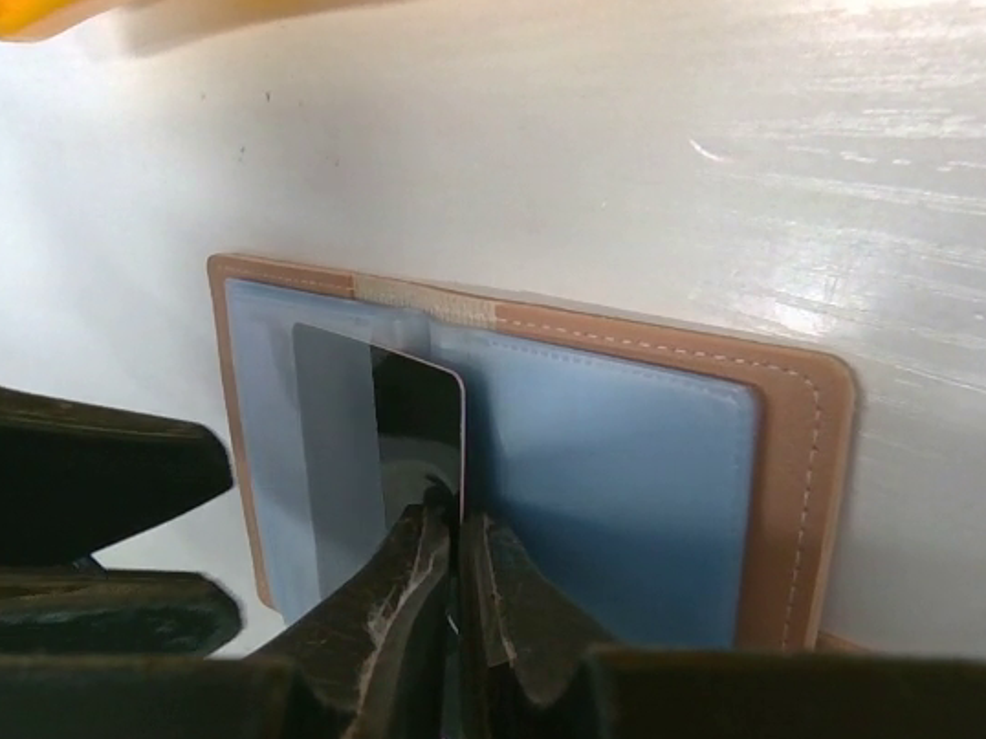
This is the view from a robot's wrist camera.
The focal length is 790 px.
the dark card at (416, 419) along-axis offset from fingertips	0.8 in
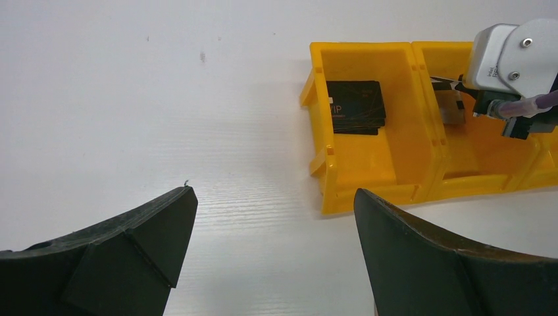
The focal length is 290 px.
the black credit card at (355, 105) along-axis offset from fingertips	8.1 in
